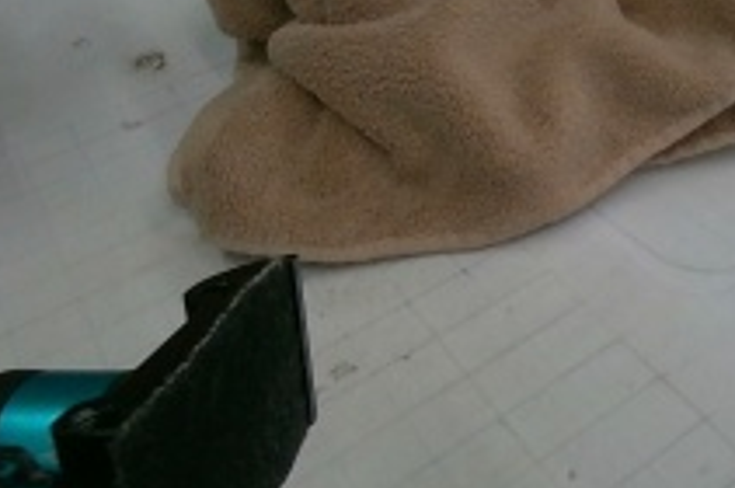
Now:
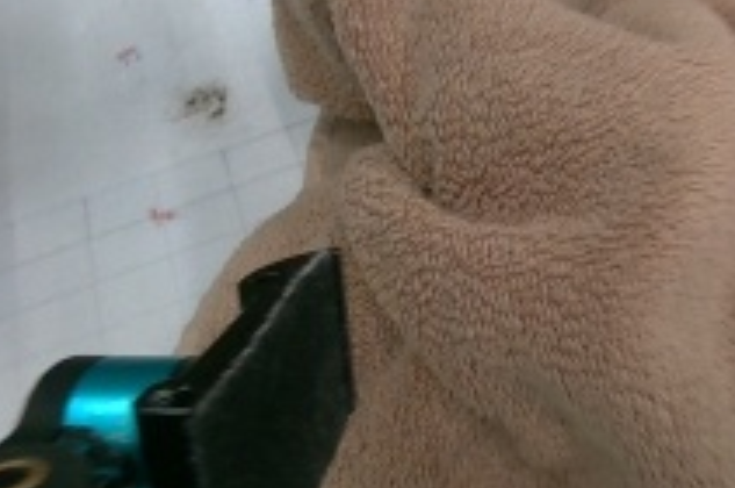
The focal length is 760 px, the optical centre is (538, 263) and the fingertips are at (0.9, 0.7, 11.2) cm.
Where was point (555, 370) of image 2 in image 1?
[405, 83]
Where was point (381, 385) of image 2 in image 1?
[311, 142]
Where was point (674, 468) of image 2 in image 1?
[475, 127]
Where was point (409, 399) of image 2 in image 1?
[328, 143]
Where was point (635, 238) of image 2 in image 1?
[437, 12]
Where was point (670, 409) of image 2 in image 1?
[468, 93]
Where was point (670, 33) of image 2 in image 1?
out of view
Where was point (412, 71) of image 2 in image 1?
out of view
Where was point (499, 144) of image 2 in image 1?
out of view
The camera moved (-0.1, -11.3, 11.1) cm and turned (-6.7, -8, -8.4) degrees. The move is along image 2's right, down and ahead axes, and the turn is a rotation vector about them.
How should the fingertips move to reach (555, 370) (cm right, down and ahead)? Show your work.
Match in image 1: (405, 83)
Lens distortion: small
Corrected for the turn = (405, 83) rotated by (6.7, 8, 8.4) degrees = (544, -21)
Shift in y = -21 - 370 = -391 px
Pixels from centre = -21 - 263 = -284 px
Depth = (focal length × move down - pixels from centre × move ahead) / shift = (760 × (-11.3) - (-284) × 11.1) / (-391) = (-8588 - (-3152.4)) / (-391) = -5435.6 / (-391) = 13.9 cm
Right of the camera = (x - centre x) × depth / focal length = (555 - 538) × 13.9 / 760 = 0.3 cm
Down from the camera = (y - centre y) × depth / focal length = (370 - 263) × 13.9 / 760 = 2.0 cm
Offset = (right, down, depth) - fingertips = (0.3, 2.0, 13.9) - (0.9, 0.7, 11.2) = (-0.6, 1.3, 2.7) cm
Would closing now pinch that exact spot? no
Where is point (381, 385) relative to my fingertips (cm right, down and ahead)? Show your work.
Match in image 1: (311, 142)
Lens distortion: small
Corrected for the turn = (311, 142) rotated by (6.7, 8, 8.4) degrees = (444, 29)
Shift in y = 29 - 385 = -356 px
Pixels from centre = 29 - 263 = -234 px
Depth = (focal length × move down - pixels from centre × move ahead) / shift = (760 × (-11.3) - (-234) × 11.1) / (-356) = (-8588 - (-2597.4)) / (-356) = -5990.6 / (-356) = 16.8 cm
Right of the camera = (x - centre x) × depth / focal length = (381 - 538) × 16.8 / 760 = -3.5 cm
Down from the camera = (y - centre y) × depth / focal length = (385 - 263) × 16.8 / 760 = 2.7 cm
Offset = (right, down, depth) - fingertips = (-3.5, 2.7, 16.8) - (0.9, 0.7, 11.2) = (-4.4, 2.0, 5.6) cm
Would closing now pinch that exact spot? no
